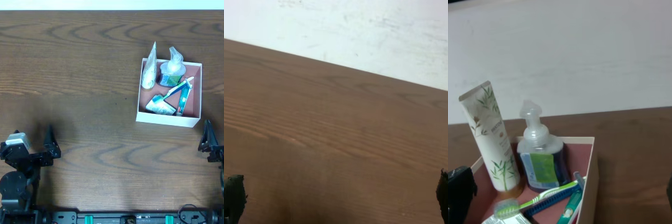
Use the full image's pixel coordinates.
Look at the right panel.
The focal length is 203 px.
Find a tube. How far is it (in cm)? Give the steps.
Pixel: (490, 141)
Edges: (477, 144), (506, 132)
Size in the image = sqrt((506 - 477)**2 + (144 - 132)**2) = 31 px
True size ~ 4.9 cm
Distance = focal length * true size / size in the image = 203 * 4.9 / 31 = 32.1 cm
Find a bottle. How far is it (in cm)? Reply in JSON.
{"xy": [538, 160], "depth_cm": 32.8}
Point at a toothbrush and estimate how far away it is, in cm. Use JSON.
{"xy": [534, 202], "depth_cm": 31.3}
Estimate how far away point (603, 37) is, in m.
0.538
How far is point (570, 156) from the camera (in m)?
0.372
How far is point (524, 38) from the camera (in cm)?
56.2
